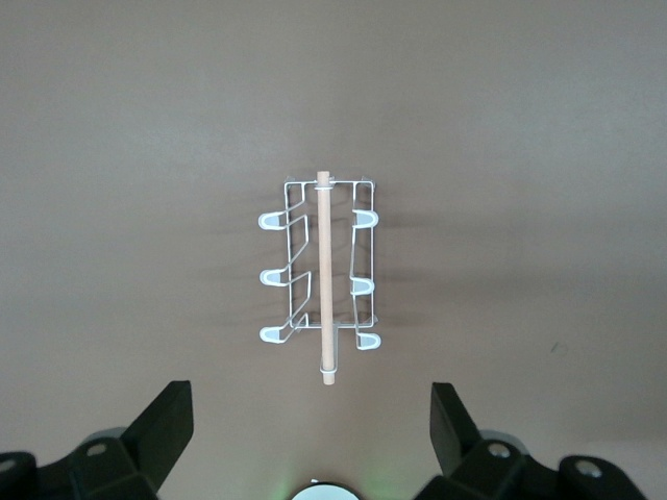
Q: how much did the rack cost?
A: can't tell from the photo
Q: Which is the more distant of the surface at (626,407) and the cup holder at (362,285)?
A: The surface at (626,407).
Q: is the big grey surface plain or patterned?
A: mostly plain, with faint shadows
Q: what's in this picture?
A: a white wire rack with a wooden rod down its middle sits on a plain grey surface, with black gripper fingers at the bottom corners.
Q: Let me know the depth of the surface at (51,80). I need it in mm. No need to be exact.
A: Approx. 592 millimetres.
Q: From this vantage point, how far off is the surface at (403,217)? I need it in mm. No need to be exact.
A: Approx. 618 millimetres.
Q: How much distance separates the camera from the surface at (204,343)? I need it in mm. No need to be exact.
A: Approx. 665 millimetres.
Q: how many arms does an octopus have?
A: an octopus has eight arms.
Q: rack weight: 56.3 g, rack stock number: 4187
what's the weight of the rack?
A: 56.3 g
